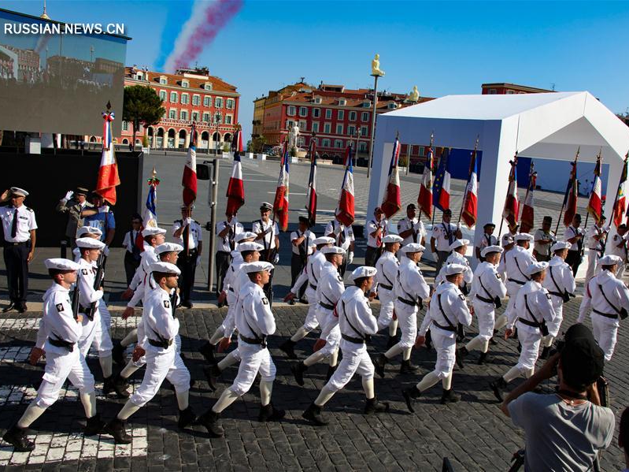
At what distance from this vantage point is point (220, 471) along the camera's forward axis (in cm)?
560

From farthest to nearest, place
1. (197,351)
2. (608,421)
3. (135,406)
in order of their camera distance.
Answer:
(197,351), (135,406), (608,421)

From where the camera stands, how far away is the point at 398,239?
31.1 ft

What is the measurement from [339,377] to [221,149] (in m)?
73.8

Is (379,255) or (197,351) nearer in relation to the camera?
(197,351)

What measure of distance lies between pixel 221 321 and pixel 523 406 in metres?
7.52

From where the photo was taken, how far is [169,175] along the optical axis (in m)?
41.1

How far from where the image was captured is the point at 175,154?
72213mm

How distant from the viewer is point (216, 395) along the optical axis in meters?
7.35

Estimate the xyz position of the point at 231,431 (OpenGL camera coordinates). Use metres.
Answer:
(-0.95, -2.22, -6.44)

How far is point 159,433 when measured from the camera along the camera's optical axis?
6.28 meters

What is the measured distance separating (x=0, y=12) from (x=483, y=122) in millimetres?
13897

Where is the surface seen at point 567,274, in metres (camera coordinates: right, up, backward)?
(4.33, -0.66, -9.51)

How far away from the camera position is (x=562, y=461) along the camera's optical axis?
10.6 feet

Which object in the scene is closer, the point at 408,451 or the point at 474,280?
the point at 408,451

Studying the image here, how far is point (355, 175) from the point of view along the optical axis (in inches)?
2341

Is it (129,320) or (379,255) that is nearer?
(129,320)

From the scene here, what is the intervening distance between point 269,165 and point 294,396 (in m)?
57.6

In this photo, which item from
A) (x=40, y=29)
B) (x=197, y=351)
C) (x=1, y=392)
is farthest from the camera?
(x=40, y=29)

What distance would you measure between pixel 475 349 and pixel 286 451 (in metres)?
4.61

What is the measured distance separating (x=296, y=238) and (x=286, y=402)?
15.7 feet

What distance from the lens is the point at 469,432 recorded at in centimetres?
672

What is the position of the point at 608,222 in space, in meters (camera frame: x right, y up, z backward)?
(9.30, 0.42, -17.54)
